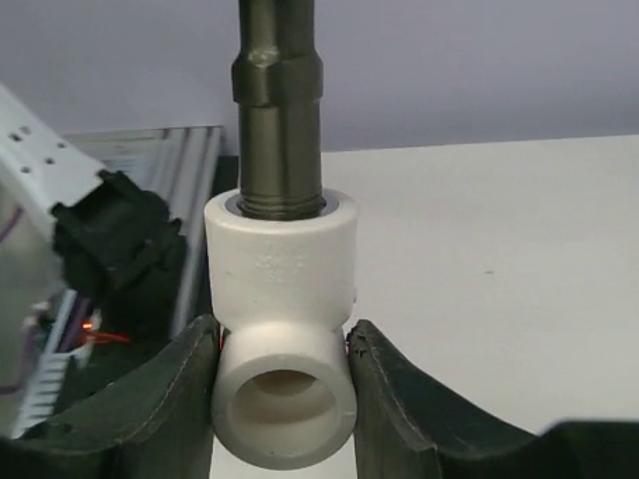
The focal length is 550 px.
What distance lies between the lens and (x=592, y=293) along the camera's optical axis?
0.506 metres

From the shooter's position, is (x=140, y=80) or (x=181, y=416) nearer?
(x=181, y=416)

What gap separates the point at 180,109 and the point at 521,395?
1.750 feet

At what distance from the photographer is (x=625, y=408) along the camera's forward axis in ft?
1.399

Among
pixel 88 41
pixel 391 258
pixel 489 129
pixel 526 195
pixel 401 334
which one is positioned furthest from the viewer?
pixel 489 129

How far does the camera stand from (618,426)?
3.4cm

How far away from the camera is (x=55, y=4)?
0.622m

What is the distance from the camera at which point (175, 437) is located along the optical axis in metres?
0.084

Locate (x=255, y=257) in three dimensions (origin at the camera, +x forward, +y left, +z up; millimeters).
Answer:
(117, 14, -4)

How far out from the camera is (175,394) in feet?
0.292

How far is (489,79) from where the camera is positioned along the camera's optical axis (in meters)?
0.691

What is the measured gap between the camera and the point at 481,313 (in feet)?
1.632

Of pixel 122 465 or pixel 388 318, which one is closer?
pixel 122 465

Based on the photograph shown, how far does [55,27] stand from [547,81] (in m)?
0.596

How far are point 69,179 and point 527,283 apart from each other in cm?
40.7

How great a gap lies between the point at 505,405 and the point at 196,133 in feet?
1.654

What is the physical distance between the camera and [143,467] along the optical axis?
0.219 feet

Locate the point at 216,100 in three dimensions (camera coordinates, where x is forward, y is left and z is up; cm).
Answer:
(71.0, 13.3, 17.9)

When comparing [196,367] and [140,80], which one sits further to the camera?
[140,80]

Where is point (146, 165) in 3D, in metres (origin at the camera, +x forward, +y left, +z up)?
(0.682, 0.217, 0.092)

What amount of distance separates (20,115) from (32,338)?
214 millimetres

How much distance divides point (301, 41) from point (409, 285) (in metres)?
0.433

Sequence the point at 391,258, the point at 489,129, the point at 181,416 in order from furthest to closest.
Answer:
the point at 489,129, the point at 391,258, the point at 181,416
